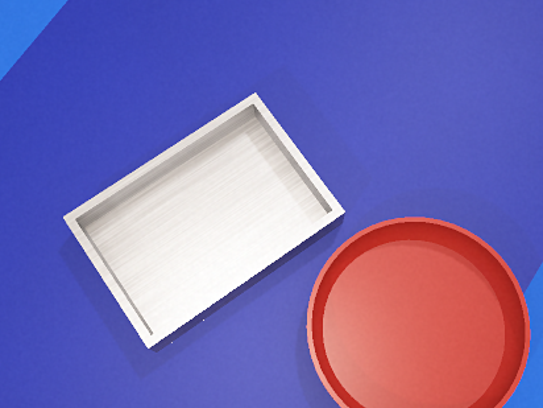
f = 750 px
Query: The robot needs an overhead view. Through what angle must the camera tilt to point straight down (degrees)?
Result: roughly 16 deg
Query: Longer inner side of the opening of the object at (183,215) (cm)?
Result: roughly 8.5 cm
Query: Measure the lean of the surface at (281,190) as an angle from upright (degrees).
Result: roughly 90 deg
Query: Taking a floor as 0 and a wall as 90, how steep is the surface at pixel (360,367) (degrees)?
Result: roughly 0 deg
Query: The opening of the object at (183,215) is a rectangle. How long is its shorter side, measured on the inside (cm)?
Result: roughly 5.6 cm
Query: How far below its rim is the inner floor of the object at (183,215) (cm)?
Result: roughly 1.4 cm
